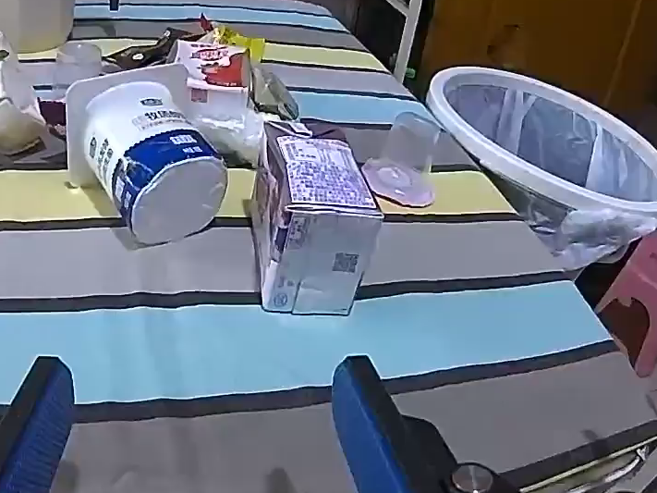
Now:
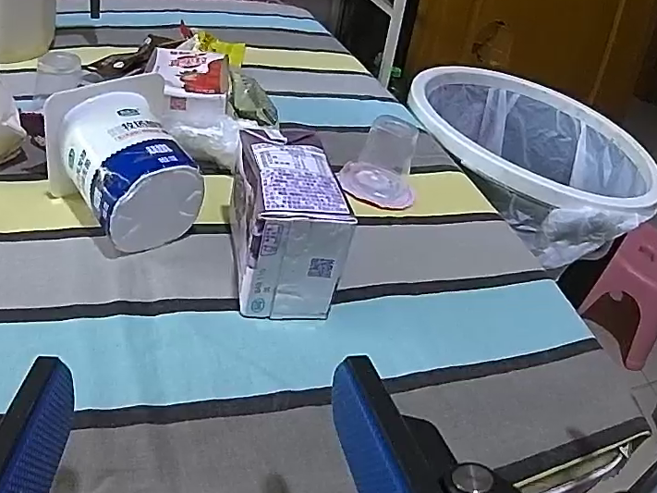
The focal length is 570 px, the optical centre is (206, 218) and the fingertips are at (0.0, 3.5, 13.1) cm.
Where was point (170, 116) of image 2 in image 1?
[192, 107]
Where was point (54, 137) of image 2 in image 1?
[76, 126]
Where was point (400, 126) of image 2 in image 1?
[422, 124]
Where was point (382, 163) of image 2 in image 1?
[403, 160]
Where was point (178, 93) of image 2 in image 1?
[200, 86]
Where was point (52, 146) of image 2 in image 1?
[72, 135]
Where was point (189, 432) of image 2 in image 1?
[211, 427]
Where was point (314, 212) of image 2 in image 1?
[340, 205]
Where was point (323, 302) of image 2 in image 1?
[347, 298]
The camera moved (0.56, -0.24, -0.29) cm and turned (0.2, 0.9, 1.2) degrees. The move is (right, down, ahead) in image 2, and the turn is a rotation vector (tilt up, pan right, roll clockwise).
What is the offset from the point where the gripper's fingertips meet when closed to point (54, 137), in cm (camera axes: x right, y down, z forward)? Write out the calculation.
Same point in image 1: (76, 126)
Lens distortion: small
Corrected for the turn = (76, 126) rotated by (-0.2, -0.9, -1.2) degrees = (65, 131)
Disparity in x = 65 − 54 = 11 px
Pixels from centre = 65 − 206 = -141 px
Depth = (focal length × move right − pixels from centre × move ahead) ÷ disparity = (570 × 0.56 − (-141) × (-0.29)) ÷ 11 = (319.2 − 40.89) ÷ 11 = 278.31 ÷ 11 = 25.3 cm
Right of the camera ≈ -7.0 cm
Down from the camera ≈ -3.7 cm
Offset = (right, down, depth) − fingertips = (-7.0, -3.7, 25.3) − (0.0, 3.5, 13.1) = (-7.0, -7.2, 12.2) cm
Between the fingers? no
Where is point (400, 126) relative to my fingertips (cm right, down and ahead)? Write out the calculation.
Same point in image 1: (422, 124)
Lens distortion: too large to triangulate
Depth by eye ≈ 29.9 cm
Right of the camera ≈ 10.7 cm
Down from the camera ≈ -5.1 cm
Offset = (right, down, depth) − fingertips = (10.7, -5.1, 29.9) − (0.0, 3.5, 13.1) = (10.7, -8.6, 16.8) cm
Between the fingers? no
